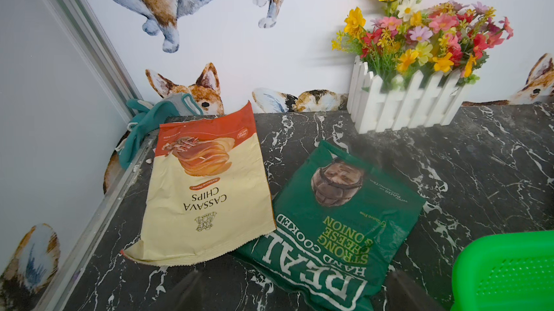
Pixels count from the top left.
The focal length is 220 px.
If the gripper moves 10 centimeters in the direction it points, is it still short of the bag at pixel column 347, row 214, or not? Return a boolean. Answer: true
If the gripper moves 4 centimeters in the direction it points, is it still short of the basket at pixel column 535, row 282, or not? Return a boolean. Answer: true
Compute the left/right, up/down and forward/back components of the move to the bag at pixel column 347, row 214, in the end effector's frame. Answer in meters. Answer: In the end effector's own frame, reaching the bag at pixel column 347, row 214 takes a move of 0.067 meters to the right, 0.107 meters down and 0.172 meters forward.
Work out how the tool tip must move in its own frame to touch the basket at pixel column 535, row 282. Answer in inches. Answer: The TCP reaches the basket at pixel column 535, row 282 after a tool-frame translation of 10.0 inches to the right, 5.0 inches down and 3.5 inches forward.
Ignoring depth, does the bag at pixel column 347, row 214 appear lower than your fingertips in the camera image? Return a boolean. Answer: False.
